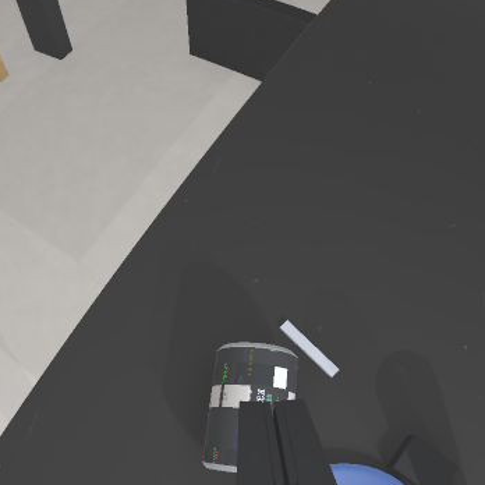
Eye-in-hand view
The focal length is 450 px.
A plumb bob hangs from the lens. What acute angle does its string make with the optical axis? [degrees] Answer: About 27°.
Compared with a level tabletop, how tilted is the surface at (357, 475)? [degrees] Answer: About 25°.
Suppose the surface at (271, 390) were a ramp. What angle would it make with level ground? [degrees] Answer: About 20°.
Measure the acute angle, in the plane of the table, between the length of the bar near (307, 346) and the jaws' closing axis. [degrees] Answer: About 48°.
